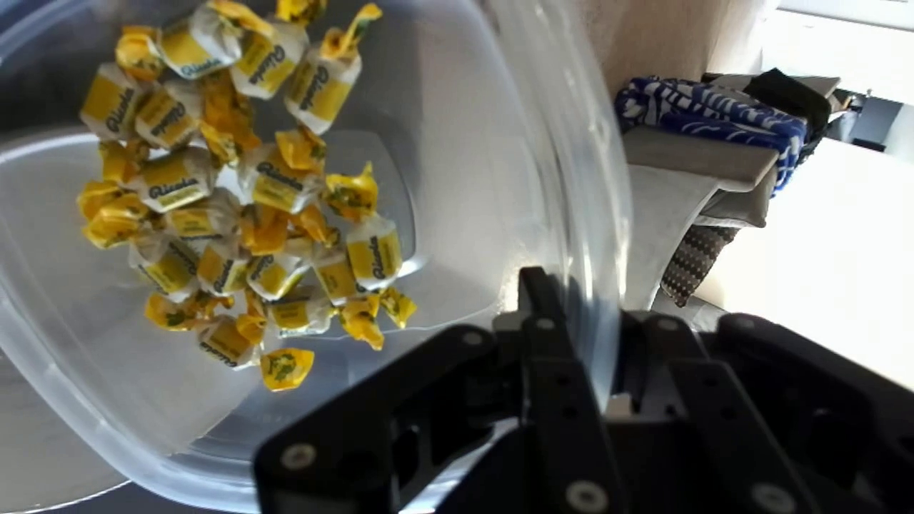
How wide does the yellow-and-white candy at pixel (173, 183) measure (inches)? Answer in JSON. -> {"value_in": 0.6}
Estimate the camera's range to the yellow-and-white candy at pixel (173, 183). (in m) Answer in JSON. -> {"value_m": 0.168}
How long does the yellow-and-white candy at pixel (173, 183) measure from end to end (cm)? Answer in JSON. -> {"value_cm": 2.5}
